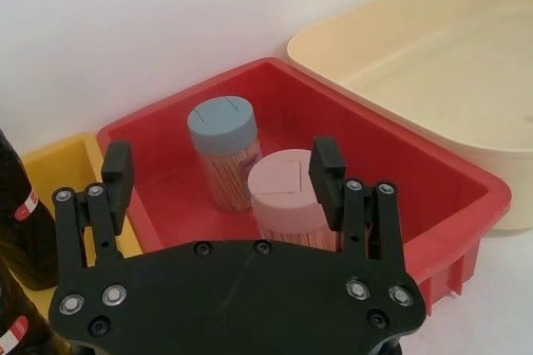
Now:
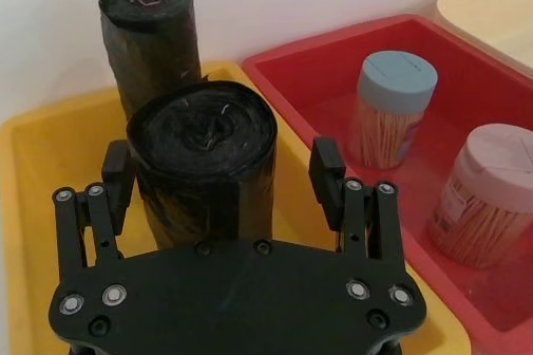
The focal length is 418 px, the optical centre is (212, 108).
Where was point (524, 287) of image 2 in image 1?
hidden
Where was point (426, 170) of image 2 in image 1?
hidden
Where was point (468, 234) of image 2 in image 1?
hidden
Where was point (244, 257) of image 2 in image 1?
on the gripper
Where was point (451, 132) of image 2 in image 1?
hidden
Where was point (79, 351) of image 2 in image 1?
on the gripper
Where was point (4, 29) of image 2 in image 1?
out of view
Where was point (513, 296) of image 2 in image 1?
hidden
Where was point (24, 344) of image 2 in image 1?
out of view
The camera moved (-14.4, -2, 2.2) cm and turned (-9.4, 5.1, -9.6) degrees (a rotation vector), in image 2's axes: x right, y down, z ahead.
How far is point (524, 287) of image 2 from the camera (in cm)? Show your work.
In image 1: hidden, so can't triangulate
Estimated depth ≈ 24.7 cm
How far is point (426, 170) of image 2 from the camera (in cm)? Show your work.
In image 1: hidden, so can't triangulate
Estimated depth ≈ 31.8 cm
